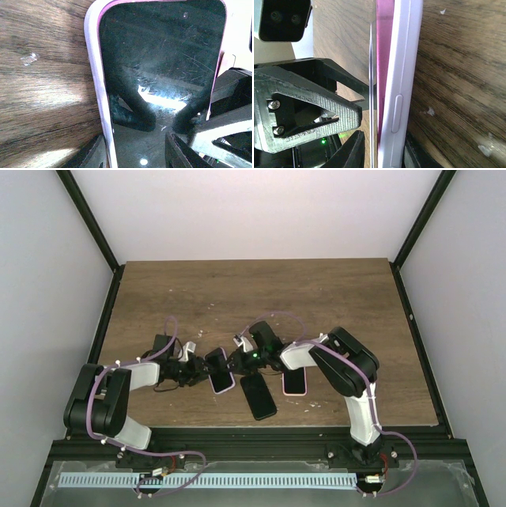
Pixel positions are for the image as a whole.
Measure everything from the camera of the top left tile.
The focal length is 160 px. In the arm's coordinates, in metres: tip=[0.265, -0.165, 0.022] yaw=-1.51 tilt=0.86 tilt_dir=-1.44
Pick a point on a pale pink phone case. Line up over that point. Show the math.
Pale pink phone case: pixel (94, 67)
Going straight down, the gripper lands at: (128, 139)
Gap right in the image ≈ -0.015 m
Gap up in the image ≈ 0.047 m
Image right, in the arm's axes = (cos(yaw), sin(yaw)) = (cos(-1.51), sin(-1.51)) = (0.061, -0.998)
Image up, in the arm's axes = (-sin(yaw), cos(yaw)) = (0.998, 0.061)
Move = gap right × image right + gap up × image up = -0.015 × (0.061, -0.998) + 0.047 × (0.998, 0.061) = (0.046, 0.018) m
Goal = tip + move = (0.265, -0.165) + (0.046, 0.018) = (0.311, -0.147) m
Distance to move = √(0.046² + 0.018²) = 0.049 m
Lined up before moving (within 0.02 m)? 0.049 ≥ 0.02, so no
